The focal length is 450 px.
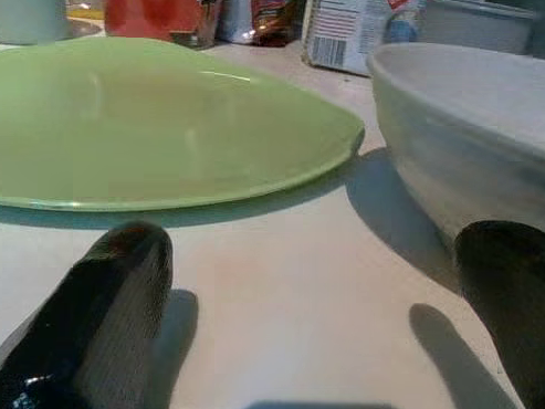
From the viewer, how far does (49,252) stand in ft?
0.487

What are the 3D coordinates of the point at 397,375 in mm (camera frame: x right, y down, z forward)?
(36, 49, 124)

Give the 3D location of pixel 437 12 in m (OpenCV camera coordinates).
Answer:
(0.124, -0.144, 0.329)

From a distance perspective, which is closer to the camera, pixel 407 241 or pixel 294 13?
pixel 407 241

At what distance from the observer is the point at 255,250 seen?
0.539 ft

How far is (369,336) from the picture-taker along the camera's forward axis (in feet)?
0.444

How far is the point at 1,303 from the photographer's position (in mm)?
128

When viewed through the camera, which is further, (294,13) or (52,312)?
(294,13)

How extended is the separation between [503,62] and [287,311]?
0.561 ft

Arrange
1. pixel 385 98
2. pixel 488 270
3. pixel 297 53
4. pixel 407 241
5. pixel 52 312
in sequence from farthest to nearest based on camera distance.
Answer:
pixel 297 53 > pixel 407 241 > pixel 385 98 > pixel 488 270 > pixel 52 312

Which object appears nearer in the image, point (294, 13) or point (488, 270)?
point (488, 270)

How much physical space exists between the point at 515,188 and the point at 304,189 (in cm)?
11.4

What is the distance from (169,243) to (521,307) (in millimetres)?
72

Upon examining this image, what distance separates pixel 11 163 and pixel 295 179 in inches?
4.62

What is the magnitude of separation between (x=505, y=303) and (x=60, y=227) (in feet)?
0.472

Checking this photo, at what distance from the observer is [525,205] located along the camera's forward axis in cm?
10.6

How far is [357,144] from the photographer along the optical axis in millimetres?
223

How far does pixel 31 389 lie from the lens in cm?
5.7

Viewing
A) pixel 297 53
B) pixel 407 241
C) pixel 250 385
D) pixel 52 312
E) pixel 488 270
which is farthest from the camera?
pixel 297 53

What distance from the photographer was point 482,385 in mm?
124

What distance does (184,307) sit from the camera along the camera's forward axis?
0.447ft

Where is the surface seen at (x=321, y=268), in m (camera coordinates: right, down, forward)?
(0.018, 0.023, 0.161)

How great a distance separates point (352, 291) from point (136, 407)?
0.293 feet
